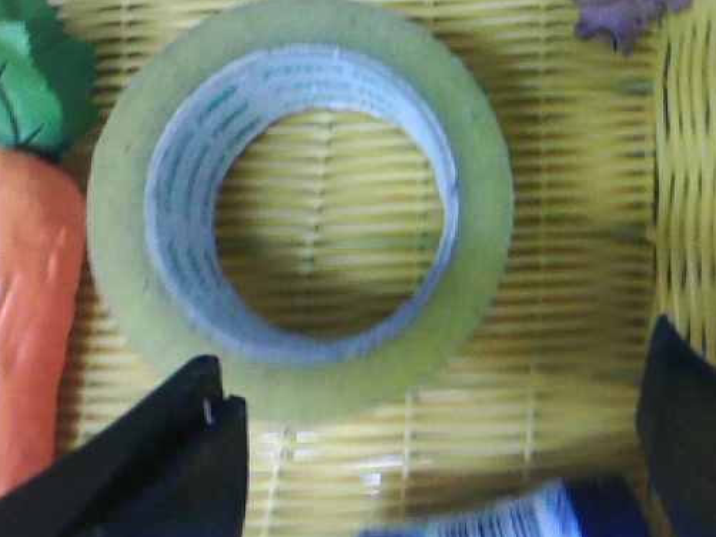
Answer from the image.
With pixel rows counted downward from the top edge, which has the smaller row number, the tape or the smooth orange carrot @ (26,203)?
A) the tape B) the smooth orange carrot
A
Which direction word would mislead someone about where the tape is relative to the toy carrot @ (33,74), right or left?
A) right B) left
B
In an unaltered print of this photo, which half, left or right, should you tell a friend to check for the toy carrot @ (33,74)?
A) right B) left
B
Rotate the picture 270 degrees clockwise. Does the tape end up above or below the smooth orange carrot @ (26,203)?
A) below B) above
B
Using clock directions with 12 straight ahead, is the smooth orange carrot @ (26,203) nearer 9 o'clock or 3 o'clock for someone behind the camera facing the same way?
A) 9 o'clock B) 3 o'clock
A
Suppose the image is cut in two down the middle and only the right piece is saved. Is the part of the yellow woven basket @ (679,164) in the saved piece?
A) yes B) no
A
